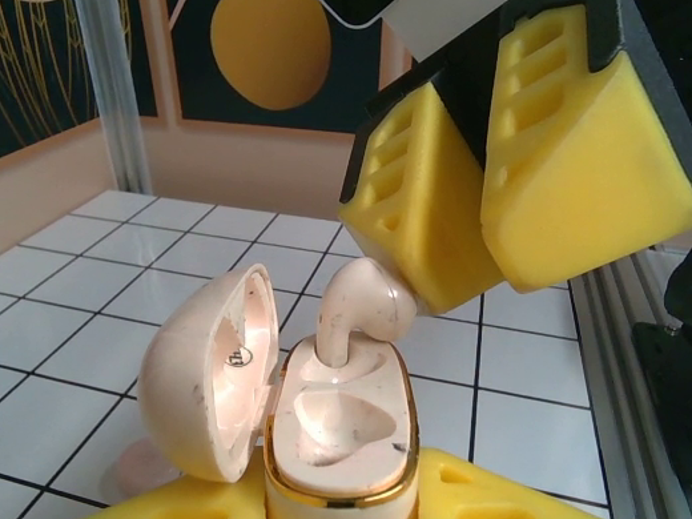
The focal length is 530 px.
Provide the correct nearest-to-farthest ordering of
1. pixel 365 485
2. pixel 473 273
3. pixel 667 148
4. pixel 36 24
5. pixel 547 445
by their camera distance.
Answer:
pixel 365 485
pixel 667 148
pixel 473 273
pixel 547 445
pixel 36 24

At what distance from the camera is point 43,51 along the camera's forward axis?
0.692 metres

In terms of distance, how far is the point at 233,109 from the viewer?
796 millimetres

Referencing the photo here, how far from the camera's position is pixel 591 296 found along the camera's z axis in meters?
0.617

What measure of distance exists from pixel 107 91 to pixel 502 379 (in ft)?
2.307

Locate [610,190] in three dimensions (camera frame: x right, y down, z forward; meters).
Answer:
(0.044, -0.011, 0.089)

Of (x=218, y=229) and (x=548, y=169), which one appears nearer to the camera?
(x=548, y=169)

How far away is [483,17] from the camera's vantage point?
144 millimetres

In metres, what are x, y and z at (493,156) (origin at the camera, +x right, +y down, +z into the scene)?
(0.027, -0.019, 0.097)

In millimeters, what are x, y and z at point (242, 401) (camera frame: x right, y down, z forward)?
(-17, 23, 83)

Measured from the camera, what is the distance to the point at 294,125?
78.3 centimetres

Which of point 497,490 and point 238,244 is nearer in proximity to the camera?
point 497,490

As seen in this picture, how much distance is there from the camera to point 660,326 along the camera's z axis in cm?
55.1

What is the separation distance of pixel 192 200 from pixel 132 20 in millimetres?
279

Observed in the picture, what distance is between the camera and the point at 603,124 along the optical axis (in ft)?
0.285

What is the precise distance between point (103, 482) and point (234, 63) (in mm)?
591

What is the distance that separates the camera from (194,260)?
662 millimetres

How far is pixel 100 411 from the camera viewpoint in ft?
1.432

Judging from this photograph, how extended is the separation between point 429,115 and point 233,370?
0.078 m

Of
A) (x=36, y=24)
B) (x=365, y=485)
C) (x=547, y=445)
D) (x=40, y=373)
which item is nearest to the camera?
(x=365, y=485)

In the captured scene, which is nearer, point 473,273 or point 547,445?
point 473,273

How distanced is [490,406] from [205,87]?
610mm

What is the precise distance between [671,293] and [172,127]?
28.14 inches
